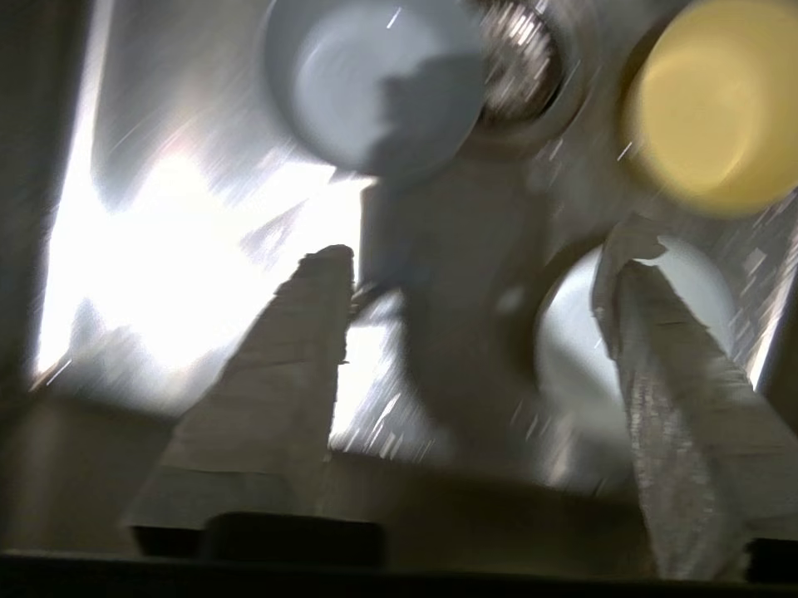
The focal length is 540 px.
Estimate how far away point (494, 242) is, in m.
0.341
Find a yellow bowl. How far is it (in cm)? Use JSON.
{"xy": [737, 88], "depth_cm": 33.0}
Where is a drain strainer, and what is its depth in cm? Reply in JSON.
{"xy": [523, 61], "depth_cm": 32.7}
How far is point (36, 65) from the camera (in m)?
0.273
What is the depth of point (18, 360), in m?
0.311
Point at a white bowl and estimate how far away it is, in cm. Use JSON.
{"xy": [371, 61], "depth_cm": 31.1}
